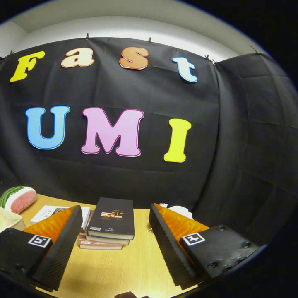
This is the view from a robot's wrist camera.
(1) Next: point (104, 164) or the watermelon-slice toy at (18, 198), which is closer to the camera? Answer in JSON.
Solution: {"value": "watermelon-slice toy at (18, 198)"}
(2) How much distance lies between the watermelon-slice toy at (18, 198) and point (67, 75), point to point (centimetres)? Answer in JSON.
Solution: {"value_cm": 90.6}
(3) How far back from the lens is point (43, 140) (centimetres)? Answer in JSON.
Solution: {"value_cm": 67.9}
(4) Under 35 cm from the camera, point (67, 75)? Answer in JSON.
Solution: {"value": false}
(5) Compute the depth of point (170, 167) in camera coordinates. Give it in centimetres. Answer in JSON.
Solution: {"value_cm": 90.2}
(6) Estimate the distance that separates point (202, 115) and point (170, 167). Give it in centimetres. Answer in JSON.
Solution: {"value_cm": 48.6}
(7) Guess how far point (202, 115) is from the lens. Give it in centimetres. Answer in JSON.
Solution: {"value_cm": 92.5}
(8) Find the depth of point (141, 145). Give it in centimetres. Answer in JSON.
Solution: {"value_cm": 83.5}
